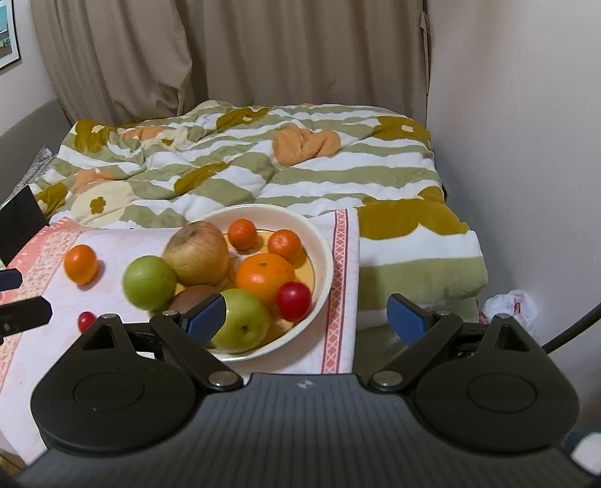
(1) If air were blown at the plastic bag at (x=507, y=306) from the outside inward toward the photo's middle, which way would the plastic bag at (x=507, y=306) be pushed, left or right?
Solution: left
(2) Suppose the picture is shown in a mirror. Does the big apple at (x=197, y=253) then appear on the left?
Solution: no
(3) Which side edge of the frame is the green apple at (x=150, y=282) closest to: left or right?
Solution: left
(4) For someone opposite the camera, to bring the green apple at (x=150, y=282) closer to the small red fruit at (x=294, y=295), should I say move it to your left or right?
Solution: left
